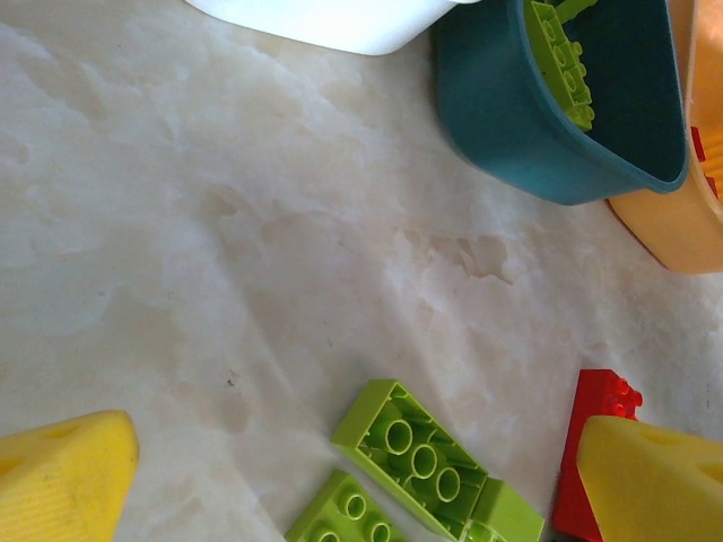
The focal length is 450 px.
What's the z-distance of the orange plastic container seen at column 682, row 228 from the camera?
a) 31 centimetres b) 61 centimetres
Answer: a
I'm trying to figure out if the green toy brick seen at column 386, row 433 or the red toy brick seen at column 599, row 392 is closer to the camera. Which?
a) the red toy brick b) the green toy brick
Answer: b
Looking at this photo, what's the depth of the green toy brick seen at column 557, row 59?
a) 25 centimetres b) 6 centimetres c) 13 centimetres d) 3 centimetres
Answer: a
